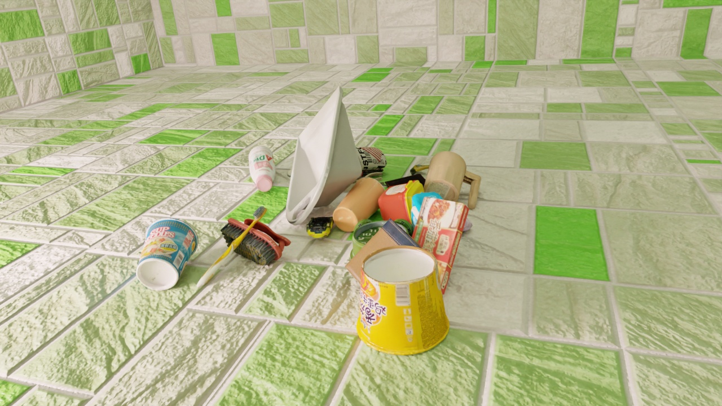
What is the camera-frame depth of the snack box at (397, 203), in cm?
108.8
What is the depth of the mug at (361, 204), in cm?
109.5
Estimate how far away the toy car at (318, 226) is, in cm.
105.8
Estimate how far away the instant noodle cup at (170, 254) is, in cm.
93.5
